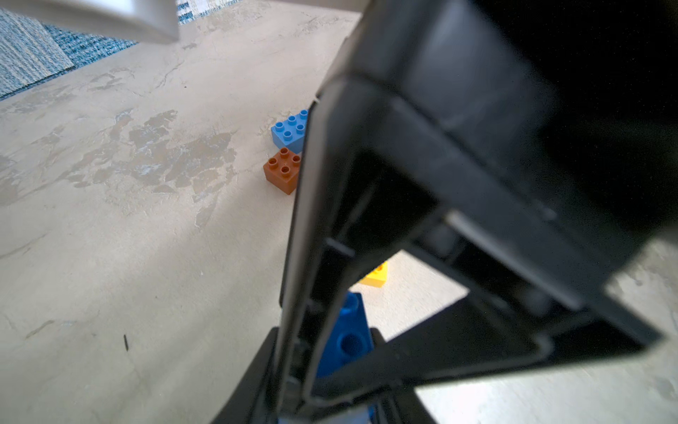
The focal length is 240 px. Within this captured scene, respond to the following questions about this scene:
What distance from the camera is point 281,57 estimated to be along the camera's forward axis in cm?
35.0

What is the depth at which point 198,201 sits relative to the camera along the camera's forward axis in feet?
0.732

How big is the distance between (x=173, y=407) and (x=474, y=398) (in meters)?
0.190

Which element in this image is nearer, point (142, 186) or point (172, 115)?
point (142, 186)

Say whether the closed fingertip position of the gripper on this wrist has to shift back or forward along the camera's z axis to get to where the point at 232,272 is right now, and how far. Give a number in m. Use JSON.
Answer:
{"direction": "forward", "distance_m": 0.094}

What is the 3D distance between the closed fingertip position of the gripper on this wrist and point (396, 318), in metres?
0.096

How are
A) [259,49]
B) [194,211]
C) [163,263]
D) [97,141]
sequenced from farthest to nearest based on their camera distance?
[259,49], [97,141], [194,211], [163,263]

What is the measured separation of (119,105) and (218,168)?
0.567 ft

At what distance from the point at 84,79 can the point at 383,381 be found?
0.477 meters

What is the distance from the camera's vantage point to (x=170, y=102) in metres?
0.296

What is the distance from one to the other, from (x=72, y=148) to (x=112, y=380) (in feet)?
0.778

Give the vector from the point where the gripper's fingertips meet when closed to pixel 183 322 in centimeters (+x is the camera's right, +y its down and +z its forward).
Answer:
(-10.4, 2.9, 7.6)

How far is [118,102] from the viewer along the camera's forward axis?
29.5cm

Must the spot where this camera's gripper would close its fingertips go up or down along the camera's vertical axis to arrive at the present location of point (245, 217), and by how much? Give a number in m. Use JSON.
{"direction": "up", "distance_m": 0.040}

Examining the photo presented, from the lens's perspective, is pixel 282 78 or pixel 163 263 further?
pixel 282 78

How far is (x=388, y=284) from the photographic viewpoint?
0.608 feet

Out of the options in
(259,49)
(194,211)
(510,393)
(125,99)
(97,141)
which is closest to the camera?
(510,393)

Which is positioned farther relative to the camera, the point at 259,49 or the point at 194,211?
the point at 259,49

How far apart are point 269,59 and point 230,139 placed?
0.156 metres

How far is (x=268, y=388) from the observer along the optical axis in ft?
0.237

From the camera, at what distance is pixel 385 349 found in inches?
2.52

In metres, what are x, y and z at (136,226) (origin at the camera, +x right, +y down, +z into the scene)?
(-0.169, 0.018, 0.210)

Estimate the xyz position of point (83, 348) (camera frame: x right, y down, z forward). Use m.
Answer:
(-0.168, 0.092, 0.163)

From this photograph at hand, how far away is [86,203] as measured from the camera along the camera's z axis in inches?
8.73

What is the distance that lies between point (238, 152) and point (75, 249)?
15.6 centimetres

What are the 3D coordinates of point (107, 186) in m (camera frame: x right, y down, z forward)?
(-0.215, -0.017, 0.231)

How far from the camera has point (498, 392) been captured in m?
0.154
